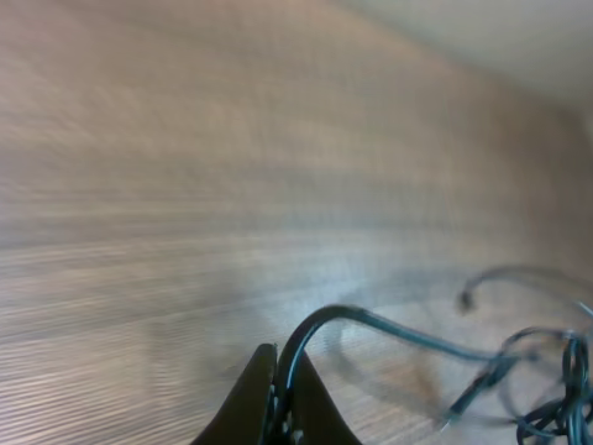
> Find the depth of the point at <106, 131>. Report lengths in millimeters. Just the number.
223
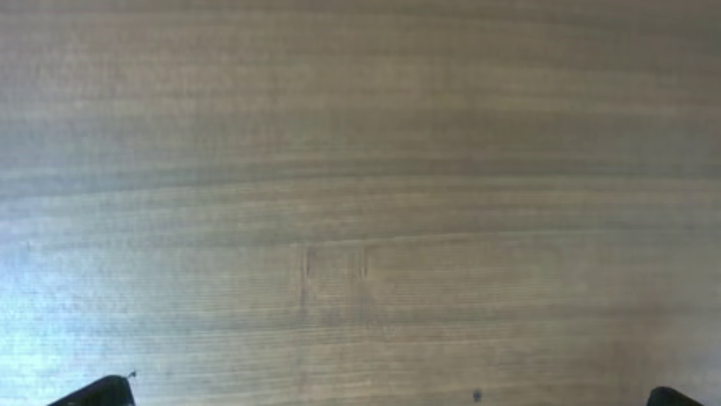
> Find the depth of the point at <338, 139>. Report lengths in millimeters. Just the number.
371
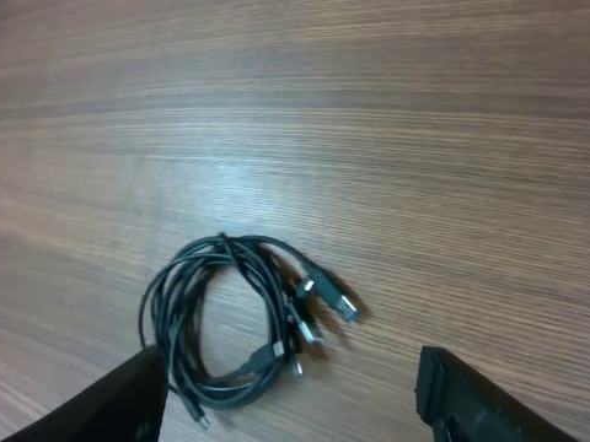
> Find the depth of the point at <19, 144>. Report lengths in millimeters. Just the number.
445
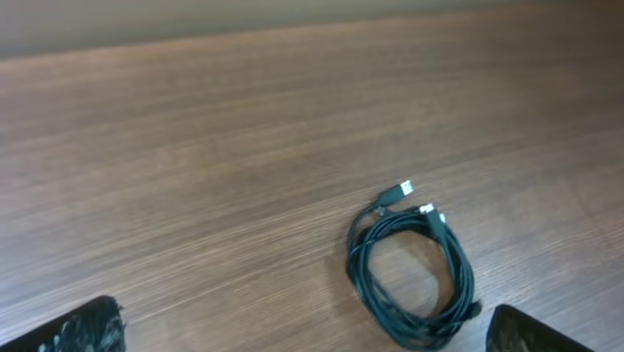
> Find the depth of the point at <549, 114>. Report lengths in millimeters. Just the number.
507
